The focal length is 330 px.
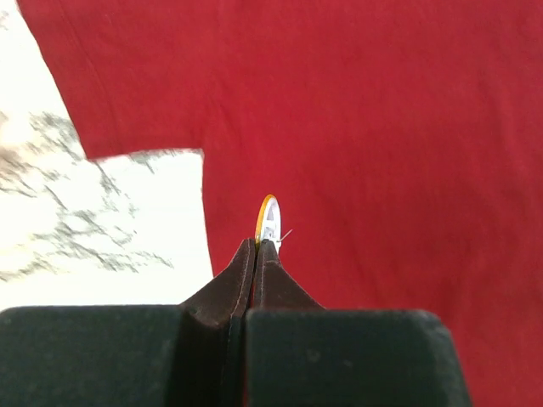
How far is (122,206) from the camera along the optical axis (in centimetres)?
26.9

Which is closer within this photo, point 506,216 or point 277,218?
point 277,218

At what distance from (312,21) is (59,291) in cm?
29.9

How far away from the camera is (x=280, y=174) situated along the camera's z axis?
0.854 ft

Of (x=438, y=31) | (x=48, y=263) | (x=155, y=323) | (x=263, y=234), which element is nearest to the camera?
(x=155, y=323)

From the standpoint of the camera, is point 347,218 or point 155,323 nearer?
point 155,323

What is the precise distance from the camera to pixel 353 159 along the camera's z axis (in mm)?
257

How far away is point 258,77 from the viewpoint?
0.834ft

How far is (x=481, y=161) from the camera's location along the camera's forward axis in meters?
0.253

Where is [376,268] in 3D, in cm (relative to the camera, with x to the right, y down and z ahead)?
(8.3, 5.2, 26.4)

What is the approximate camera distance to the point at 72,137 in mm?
266

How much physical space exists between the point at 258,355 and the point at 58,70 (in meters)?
0.307

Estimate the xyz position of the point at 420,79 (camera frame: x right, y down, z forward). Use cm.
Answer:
(11.3, -9.4, 25.0)

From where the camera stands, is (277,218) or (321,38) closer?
(277,218)

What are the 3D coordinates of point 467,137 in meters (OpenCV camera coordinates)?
(0.150, -0.051, 0.252)

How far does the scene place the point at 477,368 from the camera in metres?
0.268

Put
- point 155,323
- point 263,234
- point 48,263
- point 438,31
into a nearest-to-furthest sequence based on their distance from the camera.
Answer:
1. point 155,323
2. point 263,234
3. point 438,31
4. point 48,263

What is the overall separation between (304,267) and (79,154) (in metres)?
0.203

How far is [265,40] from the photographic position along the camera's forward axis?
0.252 metres

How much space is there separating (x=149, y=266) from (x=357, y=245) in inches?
6.66

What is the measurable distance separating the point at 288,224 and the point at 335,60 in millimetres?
130

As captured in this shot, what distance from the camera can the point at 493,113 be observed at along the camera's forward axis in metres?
0.250

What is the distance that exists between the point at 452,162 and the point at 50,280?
341 millimetres
